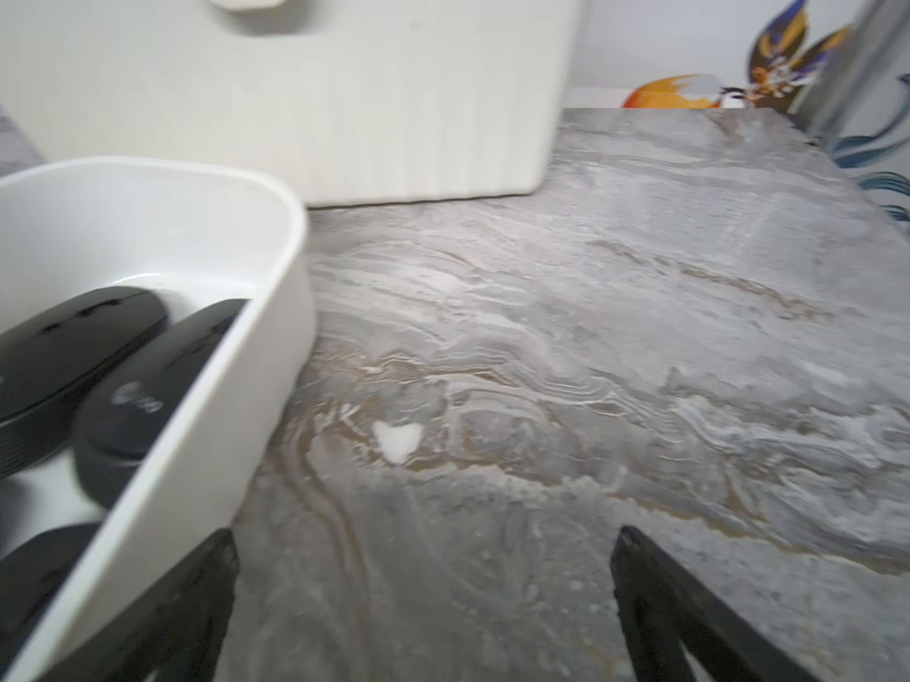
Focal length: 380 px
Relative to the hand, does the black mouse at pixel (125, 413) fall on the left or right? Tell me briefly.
Left, judging by the image.
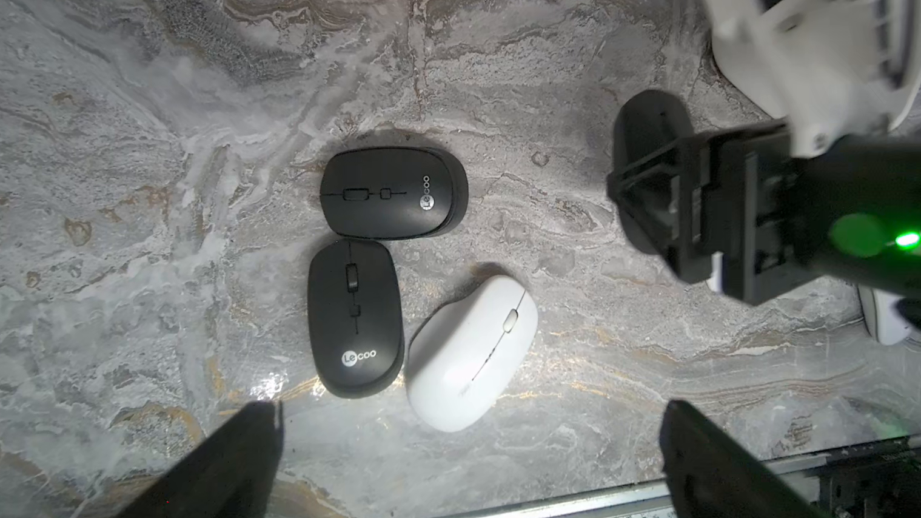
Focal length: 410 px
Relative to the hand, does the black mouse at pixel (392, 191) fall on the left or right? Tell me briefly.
Left, judging by the image.
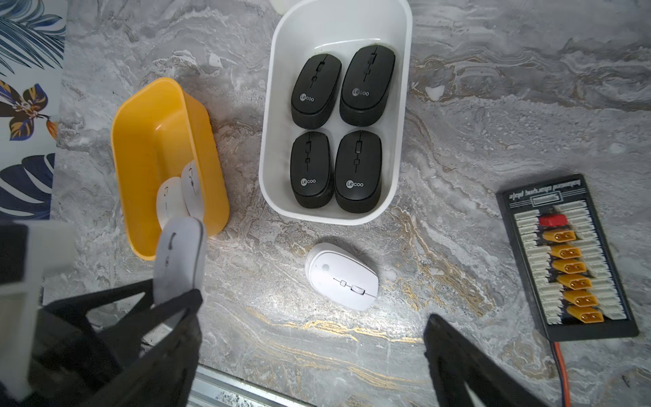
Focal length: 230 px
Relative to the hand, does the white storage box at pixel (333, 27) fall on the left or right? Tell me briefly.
Right, judging by the image.
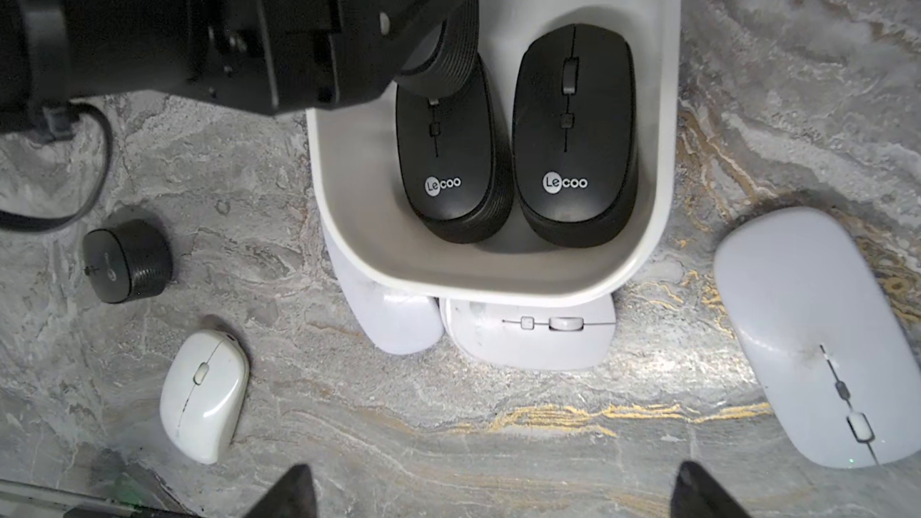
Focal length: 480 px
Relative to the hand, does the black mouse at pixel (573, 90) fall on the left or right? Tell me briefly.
Right, judging by the image.
